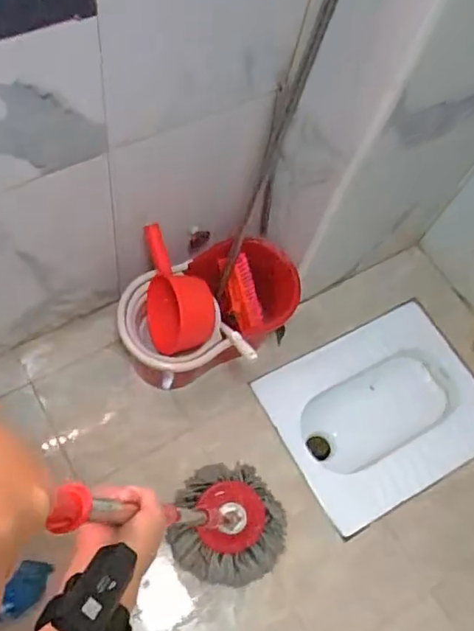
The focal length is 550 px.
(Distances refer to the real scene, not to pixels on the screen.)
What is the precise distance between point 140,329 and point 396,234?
70.6cm

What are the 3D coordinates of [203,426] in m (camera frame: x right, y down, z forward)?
(-0.083, 0.269, 1.316)

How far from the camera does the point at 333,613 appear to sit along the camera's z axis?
1.157 metres

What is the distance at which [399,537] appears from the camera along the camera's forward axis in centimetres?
127.8

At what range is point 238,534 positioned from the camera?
119.9 cm

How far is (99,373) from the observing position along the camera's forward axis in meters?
1.336

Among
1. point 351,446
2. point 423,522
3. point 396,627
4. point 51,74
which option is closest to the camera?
point 51,74

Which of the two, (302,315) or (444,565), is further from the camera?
(302,315)

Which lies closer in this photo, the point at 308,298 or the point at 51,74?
the point at 51,74

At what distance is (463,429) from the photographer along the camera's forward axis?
4.726ft

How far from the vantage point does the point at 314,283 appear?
1.551m

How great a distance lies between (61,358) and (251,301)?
0.492 m

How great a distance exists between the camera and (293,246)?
50.83 inches

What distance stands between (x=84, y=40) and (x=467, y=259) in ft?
3.525

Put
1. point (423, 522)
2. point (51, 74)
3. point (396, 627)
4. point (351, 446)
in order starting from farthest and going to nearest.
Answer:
point (351, 446)
point (423, 522)
point (396, 627)
point (51, 74)

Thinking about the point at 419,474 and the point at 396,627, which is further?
the point at 419,474

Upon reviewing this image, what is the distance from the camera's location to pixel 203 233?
4.406ft

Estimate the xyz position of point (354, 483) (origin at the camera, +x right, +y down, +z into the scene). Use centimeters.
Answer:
(28.7, 42.0, 138.1)

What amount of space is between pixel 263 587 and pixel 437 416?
63.1 cm

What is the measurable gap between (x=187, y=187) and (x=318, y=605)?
37.27 inches

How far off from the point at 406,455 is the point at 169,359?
66.4 cm

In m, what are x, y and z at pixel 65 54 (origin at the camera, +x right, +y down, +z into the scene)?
(-0.234, -0.354, 0.746)

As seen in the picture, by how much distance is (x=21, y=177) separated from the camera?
90.8 cm
